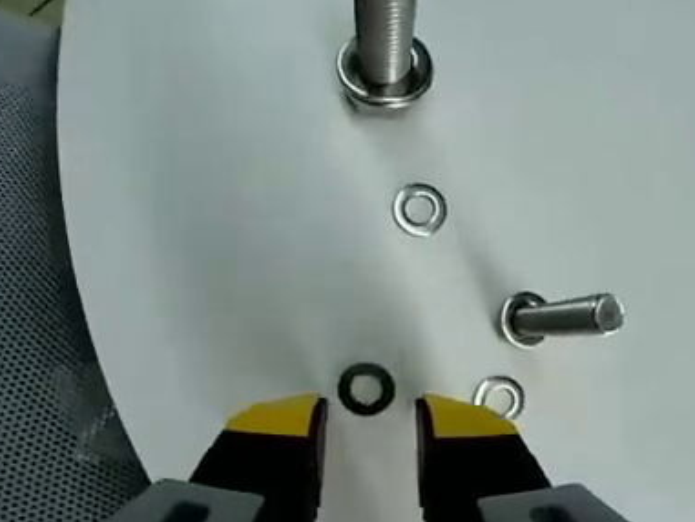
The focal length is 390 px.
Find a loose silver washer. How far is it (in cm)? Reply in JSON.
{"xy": [420, 210], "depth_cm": 14.1}
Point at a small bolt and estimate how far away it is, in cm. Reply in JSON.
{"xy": [562, 318], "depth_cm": 8.7}
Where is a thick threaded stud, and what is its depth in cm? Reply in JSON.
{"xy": [385, 11], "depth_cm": 10.0}
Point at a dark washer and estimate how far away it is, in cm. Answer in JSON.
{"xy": [367, 387], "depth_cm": 12.6}
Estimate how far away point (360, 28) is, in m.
0.111
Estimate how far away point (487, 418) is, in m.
0.090
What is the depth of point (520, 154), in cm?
14.5
